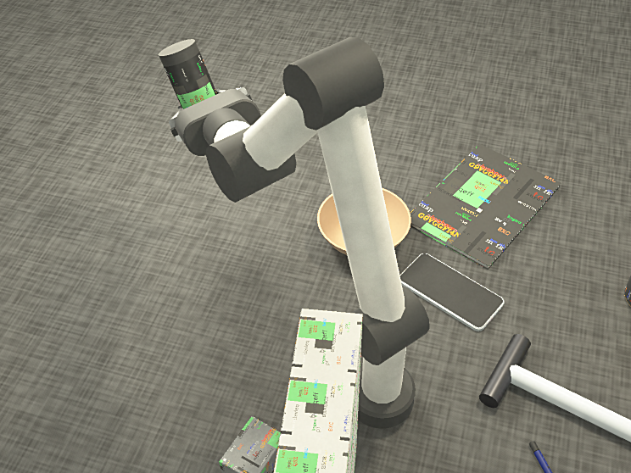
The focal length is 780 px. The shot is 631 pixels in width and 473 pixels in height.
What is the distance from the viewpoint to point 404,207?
120.2 cm

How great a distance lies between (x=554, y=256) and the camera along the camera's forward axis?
119.0 centimetres

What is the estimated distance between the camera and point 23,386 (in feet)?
3.456

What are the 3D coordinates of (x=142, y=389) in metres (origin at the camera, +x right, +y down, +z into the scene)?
(-0.234, 0.206, 1.048)

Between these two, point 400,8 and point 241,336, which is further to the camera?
point 400,8

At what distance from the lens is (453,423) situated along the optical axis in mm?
1007

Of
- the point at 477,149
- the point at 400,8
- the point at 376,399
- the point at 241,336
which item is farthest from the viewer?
the point at 400,8

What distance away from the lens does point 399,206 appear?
1211mm

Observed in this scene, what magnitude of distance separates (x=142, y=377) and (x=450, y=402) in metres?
0.416

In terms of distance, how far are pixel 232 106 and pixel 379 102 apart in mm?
554

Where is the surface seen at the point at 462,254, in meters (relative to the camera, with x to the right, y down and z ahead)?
(0.226, 0.028, 1.194)

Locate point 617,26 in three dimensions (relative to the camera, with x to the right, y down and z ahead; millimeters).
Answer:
(620, -431, 1594)

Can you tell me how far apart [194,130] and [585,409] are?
0.603m

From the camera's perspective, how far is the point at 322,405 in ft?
2.292

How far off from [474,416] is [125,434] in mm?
452

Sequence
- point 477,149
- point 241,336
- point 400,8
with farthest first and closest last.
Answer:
point 400,8 > point 477,149 > point 241,336

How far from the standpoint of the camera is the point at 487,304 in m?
1.121

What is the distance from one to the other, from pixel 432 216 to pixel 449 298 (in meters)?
0.163

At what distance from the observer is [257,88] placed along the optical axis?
1.479 m

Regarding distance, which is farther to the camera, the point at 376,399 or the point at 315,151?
the point at 315,151

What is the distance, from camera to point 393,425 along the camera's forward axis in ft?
3.273

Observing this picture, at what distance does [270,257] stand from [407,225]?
8.50 inches
